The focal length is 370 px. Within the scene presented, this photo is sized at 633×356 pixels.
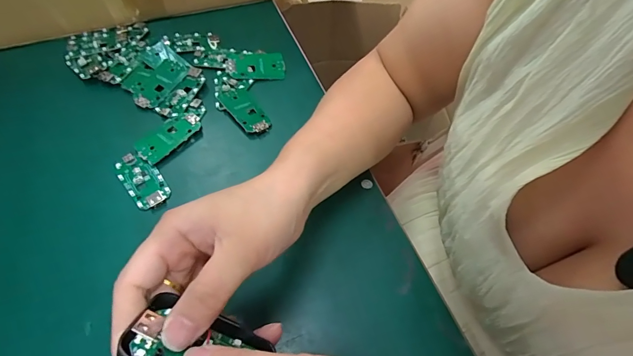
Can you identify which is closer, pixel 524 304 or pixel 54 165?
pixel 524 304

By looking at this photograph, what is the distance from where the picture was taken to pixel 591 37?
15.8 cm

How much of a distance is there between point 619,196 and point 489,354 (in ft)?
0.50

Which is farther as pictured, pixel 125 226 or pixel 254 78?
pixel 254 78

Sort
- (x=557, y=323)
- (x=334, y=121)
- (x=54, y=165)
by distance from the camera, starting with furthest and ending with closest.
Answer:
1. (x=54, y=165)
2. (x=334, y=121)
3. (x=557, y=323)

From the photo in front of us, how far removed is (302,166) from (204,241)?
0.250ft

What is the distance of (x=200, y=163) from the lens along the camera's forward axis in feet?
1.13

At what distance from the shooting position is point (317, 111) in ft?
1.00

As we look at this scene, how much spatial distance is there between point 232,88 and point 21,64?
0.25 meters

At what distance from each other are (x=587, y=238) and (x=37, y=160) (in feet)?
1.43

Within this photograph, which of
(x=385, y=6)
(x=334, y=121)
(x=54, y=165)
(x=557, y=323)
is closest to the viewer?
(x=557, y=323)

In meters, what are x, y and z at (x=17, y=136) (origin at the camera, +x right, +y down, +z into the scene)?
(-0.296, -0.041, 0.362)

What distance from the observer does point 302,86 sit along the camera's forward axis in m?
0.40

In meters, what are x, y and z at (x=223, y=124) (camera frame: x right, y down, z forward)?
(-0.093, -0.054, 0.368)

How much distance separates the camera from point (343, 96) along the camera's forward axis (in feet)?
1.03

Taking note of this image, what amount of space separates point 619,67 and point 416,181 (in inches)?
9.50

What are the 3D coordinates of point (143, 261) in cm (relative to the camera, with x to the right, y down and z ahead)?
(-8.8, 4.3, 18.7)

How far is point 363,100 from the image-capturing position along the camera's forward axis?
30.4 centimetres

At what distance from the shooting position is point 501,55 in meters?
0.20

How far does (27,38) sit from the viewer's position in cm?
41.5

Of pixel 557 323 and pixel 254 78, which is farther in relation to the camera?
pixel 254 78

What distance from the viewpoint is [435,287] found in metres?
0.29

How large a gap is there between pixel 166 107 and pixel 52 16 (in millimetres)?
179
